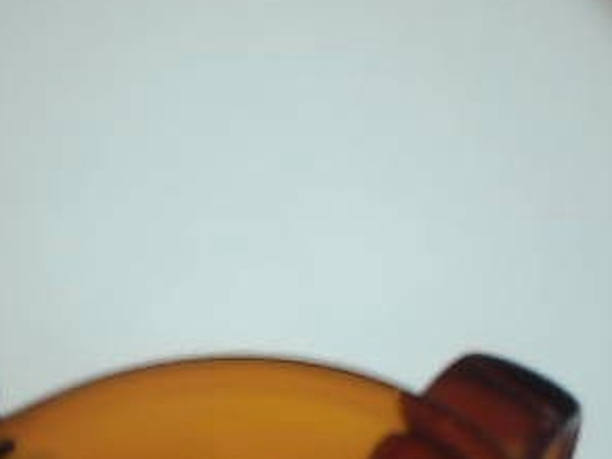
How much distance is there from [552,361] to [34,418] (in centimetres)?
26.7

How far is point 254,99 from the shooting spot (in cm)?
32.9

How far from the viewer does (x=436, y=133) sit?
34.8 cm

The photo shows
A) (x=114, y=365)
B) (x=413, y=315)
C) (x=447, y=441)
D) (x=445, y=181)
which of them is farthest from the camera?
(x=445, y=181)

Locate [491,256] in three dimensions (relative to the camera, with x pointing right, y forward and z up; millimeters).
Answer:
(65, 330, -10)

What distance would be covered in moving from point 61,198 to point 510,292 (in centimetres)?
15.1

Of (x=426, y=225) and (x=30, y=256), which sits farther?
(x=426, y=225)

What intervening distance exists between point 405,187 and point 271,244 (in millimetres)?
57

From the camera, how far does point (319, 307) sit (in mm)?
300

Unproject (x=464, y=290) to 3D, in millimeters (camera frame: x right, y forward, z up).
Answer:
(54, 320, -21)

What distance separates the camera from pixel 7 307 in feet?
0.888

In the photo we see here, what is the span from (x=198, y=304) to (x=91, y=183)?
0.050 meters

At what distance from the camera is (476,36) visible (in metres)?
0.377

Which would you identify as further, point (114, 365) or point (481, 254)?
point (481, 254)

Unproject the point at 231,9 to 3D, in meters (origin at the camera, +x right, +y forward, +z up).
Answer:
(-0.027, 0.344, 0.079)

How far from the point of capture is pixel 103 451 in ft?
0.241

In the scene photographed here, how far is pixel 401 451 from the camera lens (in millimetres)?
75

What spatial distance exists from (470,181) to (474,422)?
270mm

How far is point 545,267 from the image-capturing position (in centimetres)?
33.6

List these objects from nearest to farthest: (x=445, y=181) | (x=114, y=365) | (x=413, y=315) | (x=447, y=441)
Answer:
(x=447, y=441), (x=114, y=365), (x=413, y=315), (x=445, y=181)

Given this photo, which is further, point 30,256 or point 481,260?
point 481,260

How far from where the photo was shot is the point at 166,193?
0.302 meters

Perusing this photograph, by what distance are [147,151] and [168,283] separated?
46 millimetres
